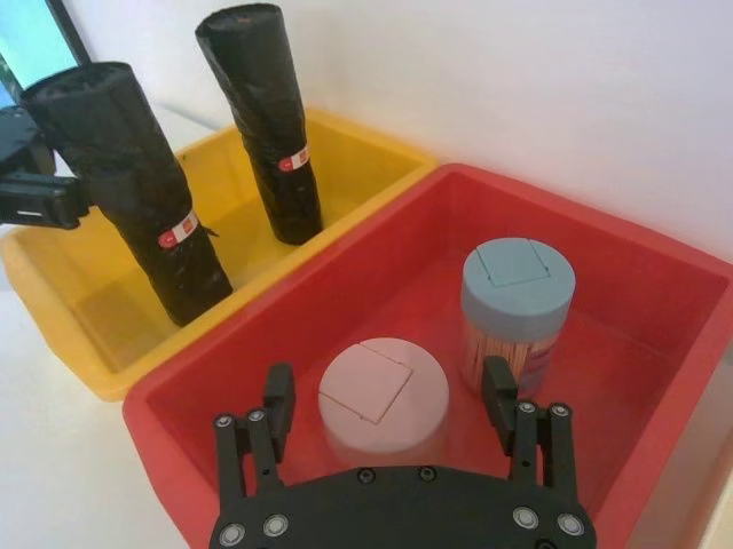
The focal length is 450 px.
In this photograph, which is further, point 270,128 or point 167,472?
point 270,128

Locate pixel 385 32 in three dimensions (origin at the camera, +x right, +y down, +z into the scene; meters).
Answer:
(0.012, -0.167, 0.308)

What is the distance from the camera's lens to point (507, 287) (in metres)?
0.197

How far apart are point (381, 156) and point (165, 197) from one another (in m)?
0.160

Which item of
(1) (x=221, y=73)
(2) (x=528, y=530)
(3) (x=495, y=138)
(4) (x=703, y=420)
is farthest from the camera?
(3) (x=495, y=138)

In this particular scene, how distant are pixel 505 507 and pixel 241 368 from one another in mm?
162

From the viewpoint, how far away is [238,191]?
0.398 metres

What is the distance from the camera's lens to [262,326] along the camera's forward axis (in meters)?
0.230

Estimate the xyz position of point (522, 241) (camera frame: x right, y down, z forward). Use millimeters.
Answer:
(74, -16, 217)

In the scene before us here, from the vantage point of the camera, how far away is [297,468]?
233 millimetres

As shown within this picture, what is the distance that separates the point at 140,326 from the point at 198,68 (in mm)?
322

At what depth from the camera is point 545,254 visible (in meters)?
0.209

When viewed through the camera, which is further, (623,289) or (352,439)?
(623,289)

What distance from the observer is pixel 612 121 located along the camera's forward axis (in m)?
0.239

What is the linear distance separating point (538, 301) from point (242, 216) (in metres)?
0.281

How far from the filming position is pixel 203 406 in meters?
0.222

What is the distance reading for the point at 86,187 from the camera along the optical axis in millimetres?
225

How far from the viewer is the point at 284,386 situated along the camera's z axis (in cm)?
15.9

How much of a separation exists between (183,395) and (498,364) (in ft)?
0.472

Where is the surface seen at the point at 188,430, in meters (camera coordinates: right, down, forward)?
(-0.087, 0.076, 0.217)

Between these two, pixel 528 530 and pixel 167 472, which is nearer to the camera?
pixel 528 530

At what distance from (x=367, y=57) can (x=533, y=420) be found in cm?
28.5

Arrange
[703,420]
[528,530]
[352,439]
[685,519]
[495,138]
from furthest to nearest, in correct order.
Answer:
[495,138] > [703,420] > [685,519] > [352,439] > [528,530]
